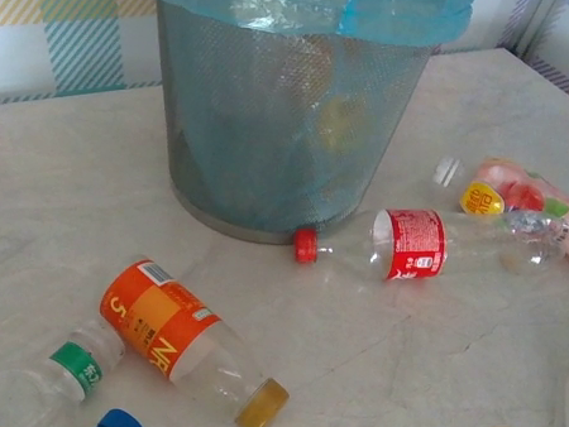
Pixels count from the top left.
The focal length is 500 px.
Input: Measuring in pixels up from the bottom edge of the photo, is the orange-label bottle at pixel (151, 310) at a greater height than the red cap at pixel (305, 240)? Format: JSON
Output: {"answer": "no"}
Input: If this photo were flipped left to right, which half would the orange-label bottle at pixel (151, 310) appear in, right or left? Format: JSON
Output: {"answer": "right"}
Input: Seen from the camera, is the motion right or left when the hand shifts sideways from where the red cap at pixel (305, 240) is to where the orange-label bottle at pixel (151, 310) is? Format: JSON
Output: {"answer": "left"}
